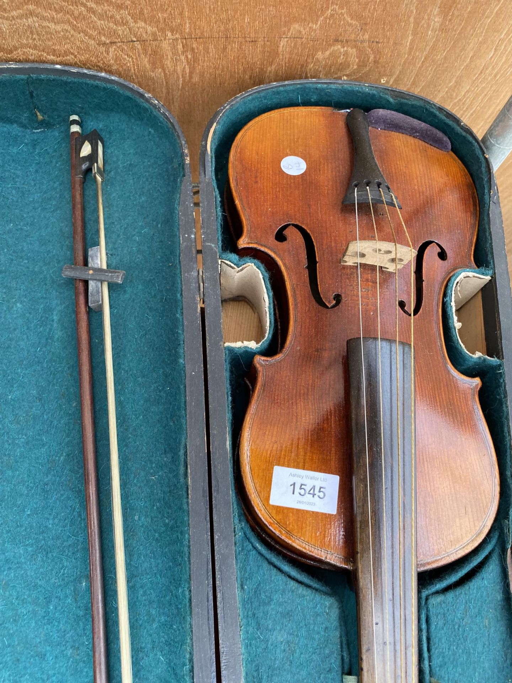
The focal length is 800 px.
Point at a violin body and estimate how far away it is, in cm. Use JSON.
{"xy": [322, 333], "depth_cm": 54.7}
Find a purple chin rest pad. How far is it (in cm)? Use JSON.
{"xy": [408, 128], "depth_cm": 64.0}
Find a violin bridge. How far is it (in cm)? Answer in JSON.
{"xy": [375, 257], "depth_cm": 56.9}
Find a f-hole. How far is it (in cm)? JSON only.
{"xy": [309, 264], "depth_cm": 57.3}
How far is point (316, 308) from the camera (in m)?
0.555
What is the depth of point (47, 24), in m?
0.596
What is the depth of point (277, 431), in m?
0.520
